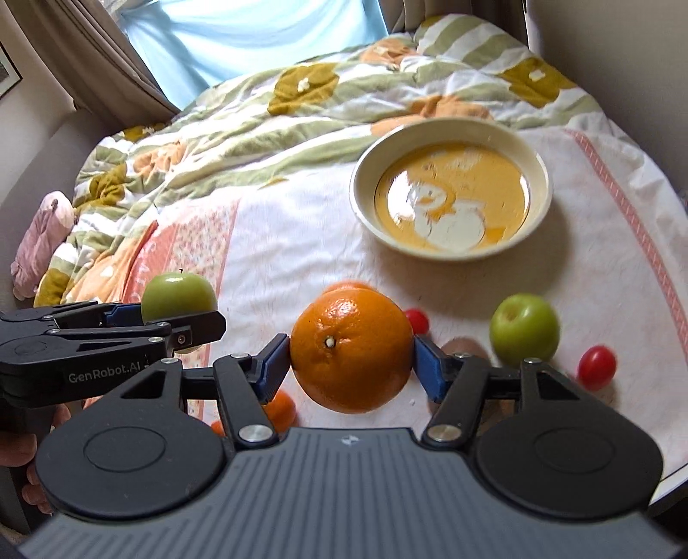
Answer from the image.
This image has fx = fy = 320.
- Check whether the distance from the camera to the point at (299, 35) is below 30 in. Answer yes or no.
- No.
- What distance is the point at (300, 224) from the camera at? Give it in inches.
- The distance from the camera to the point at (300, 224) comes out to 14.0 in.
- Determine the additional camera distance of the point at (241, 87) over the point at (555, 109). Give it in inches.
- Relative to the point at (555, 109), the point at (241, 87) is further back by 18.3 in.
